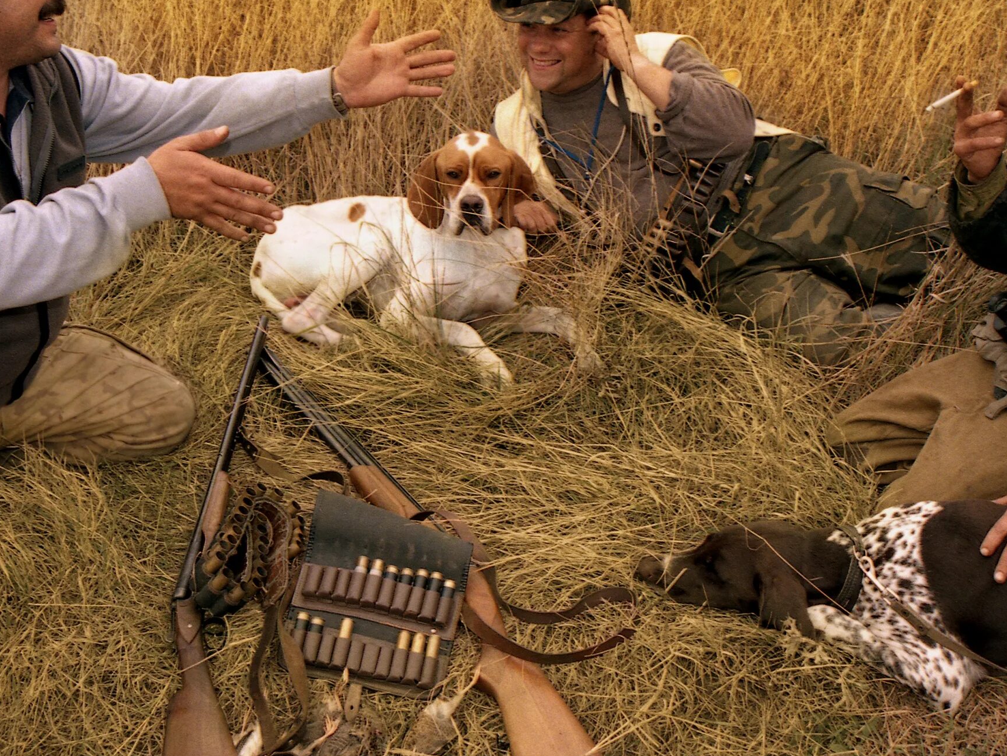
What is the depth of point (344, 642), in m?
2.863
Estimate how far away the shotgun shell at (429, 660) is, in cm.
282.8
